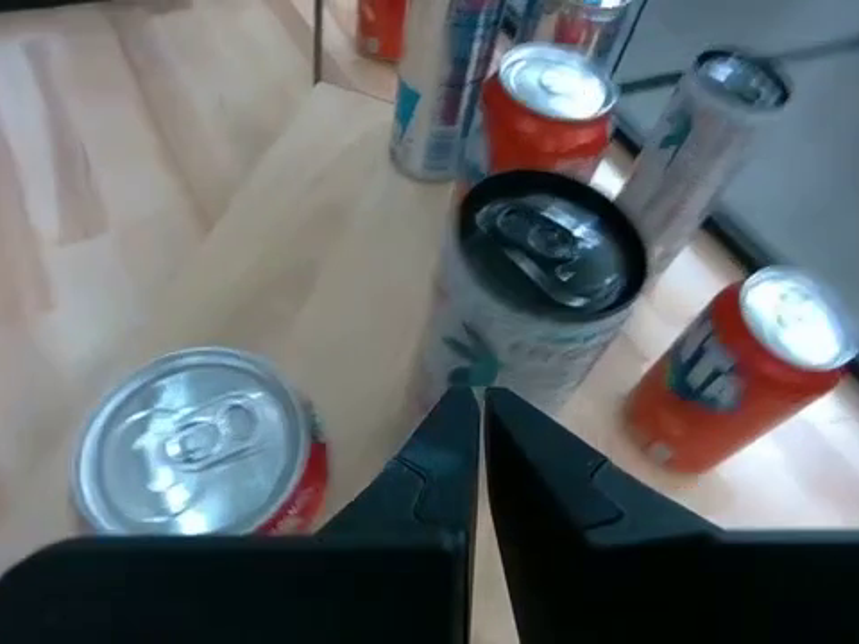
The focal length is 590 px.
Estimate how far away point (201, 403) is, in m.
0.150
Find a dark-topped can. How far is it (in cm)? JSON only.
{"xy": [539, 269], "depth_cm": 15.1}
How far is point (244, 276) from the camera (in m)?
0.323
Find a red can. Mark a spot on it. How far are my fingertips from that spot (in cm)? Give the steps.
Where the fingertips would meet: at (493, 418), depth ≈ 10.9 cm
Red can: at (199, 446), depth ≈ 14.3 cm
Ahead = object depth − fingertip depth = 14.3 − 10.9 = 3.4 cm
Right of the fingertips ≈ -6.9 cm
Down from the fingertips ≈ 1.3 cm
Total distance = √(ahead² + right² + down²) = √(3.4² + (-6.9)² + 1.3²) = 7.8 cm
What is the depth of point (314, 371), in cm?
29.6
